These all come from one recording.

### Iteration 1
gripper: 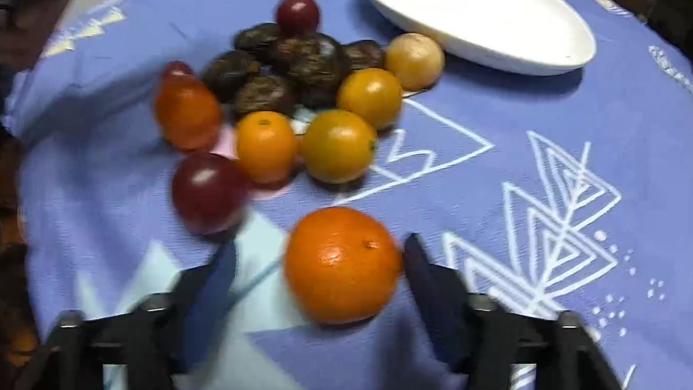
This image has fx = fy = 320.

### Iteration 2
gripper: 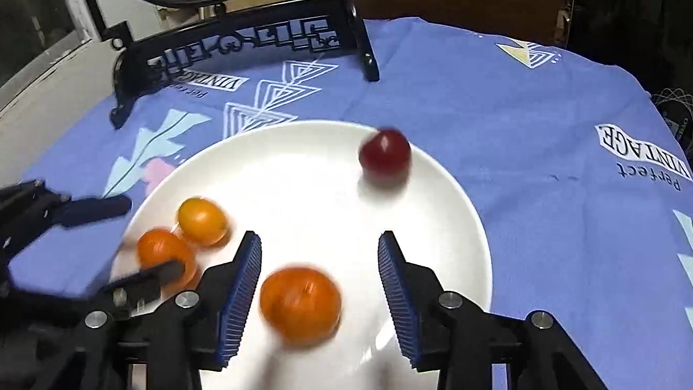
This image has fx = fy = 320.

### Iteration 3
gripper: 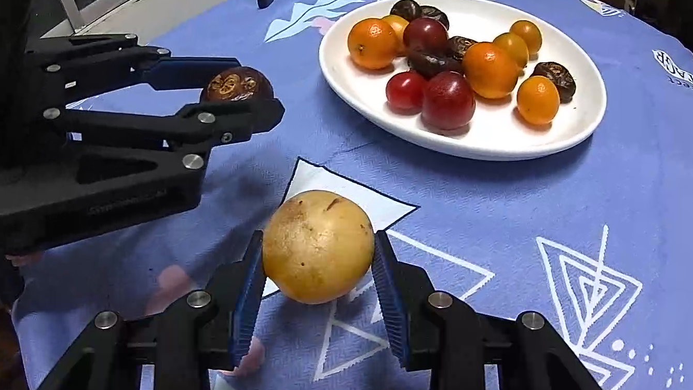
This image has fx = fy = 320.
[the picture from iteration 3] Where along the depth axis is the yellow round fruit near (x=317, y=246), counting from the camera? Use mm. 99 millimeters or so.
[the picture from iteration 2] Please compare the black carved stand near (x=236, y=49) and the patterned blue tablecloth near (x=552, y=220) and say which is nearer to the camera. Going with the patterned blue tablecloth.
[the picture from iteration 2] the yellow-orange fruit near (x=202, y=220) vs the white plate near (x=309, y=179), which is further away The white plate lies farther out.
